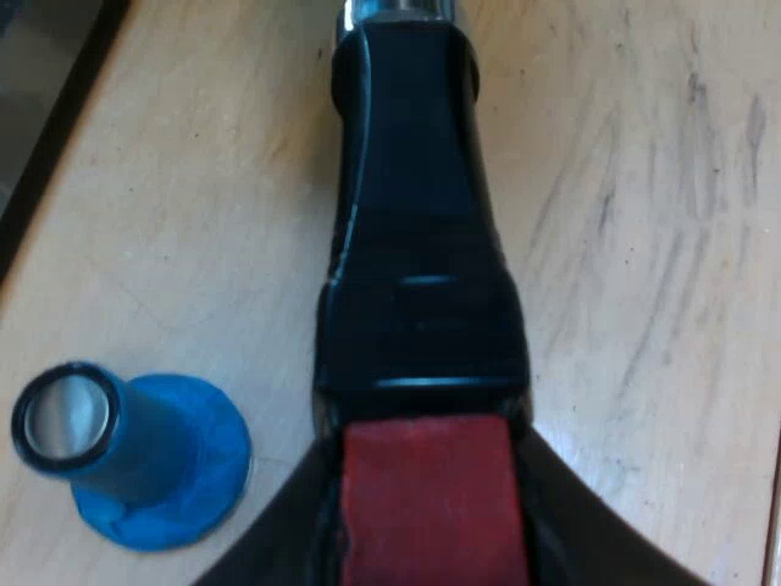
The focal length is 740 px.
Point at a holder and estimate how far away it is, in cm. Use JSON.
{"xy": [415, 244], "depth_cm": 9.9}
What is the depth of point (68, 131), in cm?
26.3
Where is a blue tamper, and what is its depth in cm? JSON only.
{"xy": [134, 458], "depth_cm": 17.0}
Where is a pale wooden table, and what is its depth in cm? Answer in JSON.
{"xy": [647, 244], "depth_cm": 24.3}
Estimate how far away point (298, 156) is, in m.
0.258
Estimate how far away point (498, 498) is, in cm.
8.3
